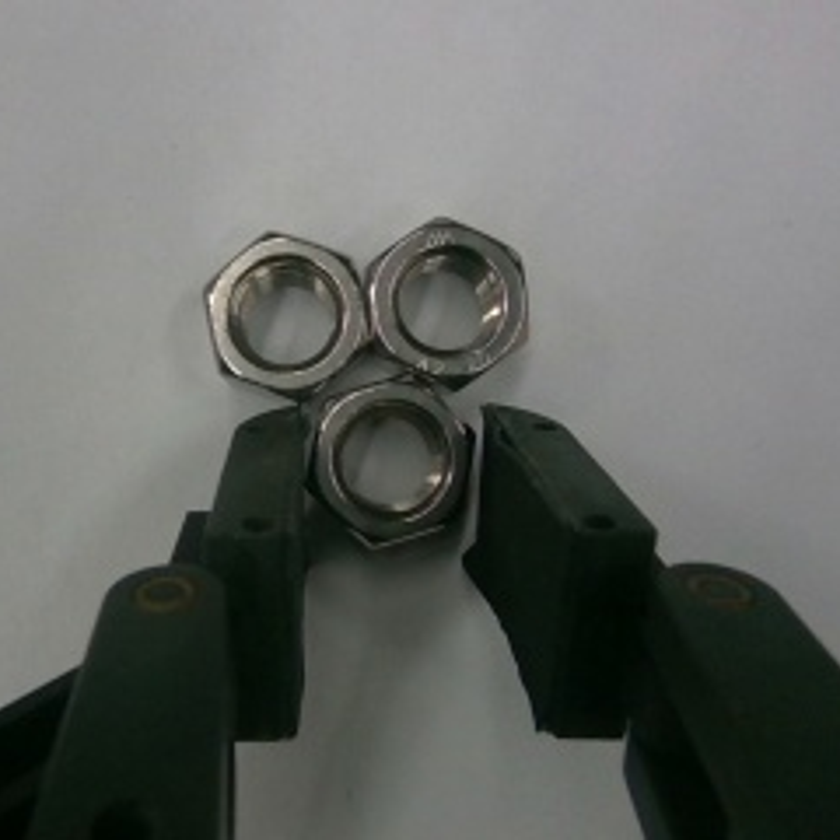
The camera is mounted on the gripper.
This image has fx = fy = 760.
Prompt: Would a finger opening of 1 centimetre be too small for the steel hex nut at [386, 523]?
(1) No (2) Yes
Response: (2)

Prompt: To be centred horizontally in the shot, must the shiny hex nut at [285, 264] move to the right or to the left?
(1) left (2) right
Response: (2)

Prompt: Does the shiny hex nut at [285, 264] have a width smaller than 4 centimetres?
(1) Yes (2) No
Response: (1)

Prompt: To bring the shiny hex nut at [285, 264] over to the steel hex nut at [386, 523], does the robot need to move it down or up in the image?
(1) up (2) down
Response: (2)

